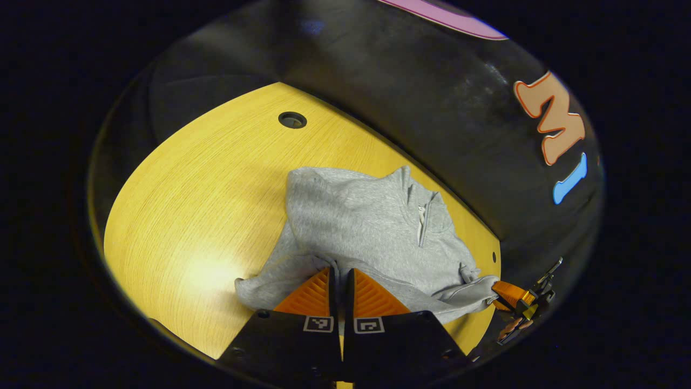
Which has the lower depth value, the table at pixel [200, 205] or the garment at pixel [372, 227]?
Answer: The nearer one is the table.
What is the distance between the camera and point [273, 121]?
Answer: Maybe 25.6 cm.
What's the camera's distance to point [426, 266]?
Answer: Maybe 24.1 cm.
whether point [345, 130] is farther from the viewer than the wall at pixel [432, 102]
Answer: Yep
